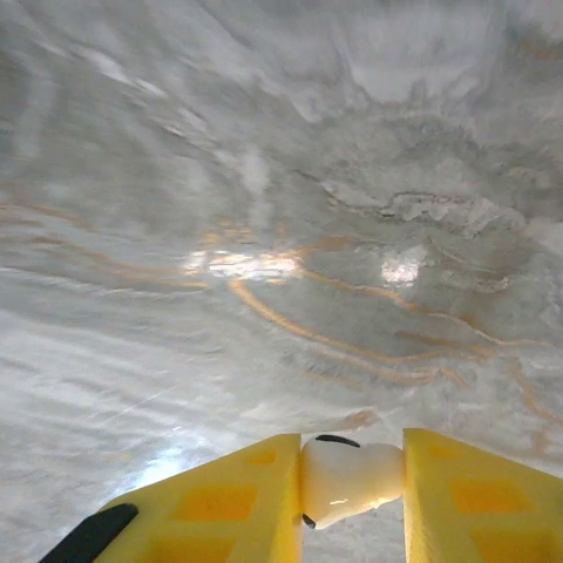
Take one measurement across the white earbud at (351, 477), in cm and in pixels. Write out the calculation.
Physical span ≈ 1.3 cm
Opposite edges: (351, 440), (351, 515)
Apparent span = 515 - 440 = 75 px
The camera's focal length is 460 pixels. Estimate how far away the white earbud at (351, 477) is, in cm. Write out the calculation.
Distance from the camera = focal length · physical span / apparent span = 460 · 1.3 / 75 = 8.0 cm
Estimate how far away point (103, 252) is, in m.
0.11
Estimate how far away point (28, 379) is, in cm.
13.6
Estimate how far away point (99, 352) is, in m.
0.12
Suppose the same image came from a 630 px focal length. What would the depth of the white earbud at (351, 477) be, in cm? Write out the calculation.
Distance from the camera = focal length · physical span / apparent span = 630 · 1.3 / 75 = 10.9 cm
